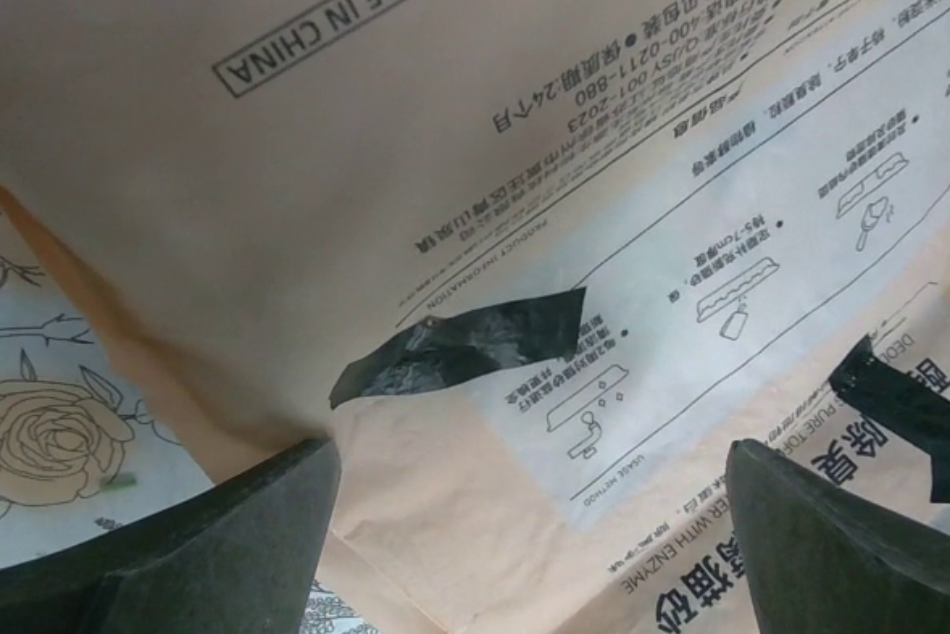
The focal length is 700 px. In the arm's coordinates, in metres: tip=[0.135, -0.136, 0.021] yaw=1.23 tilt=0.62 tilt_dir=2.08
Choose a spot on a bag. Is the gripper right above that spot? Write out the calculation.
Bag: pixel (802, 162)
Where the gripper would land: (499, 416)
Gap right in the picture ≈ 0.086 m
Gap up in the picture ≈ 0.054 m
Picture right, in the arm's axes = (cos(yaw), sin(yaw)) = (cos(1.23), sin(1.23)) = (0.334, 0.942)
Picture up, in the arm's axes = (-sin(yaw), cos(yaw)) = (-0.942, 0.334)
Move = gap right × picture right + gap up × picture up = 0.086 × (0.334, 0.942) + 0.054 × (-0.942, 0.334) = (-0.022, 0.099) m
New position = tip + move = (0.135, -0.136) + (-0.022, 0.099) = (0.113, -0.037) m
Distance to move = √((-0.022)² + 0.099²) = 0.101 m
Lined up (within 0.02 m)? 0.101 ≥ 0.02, so no
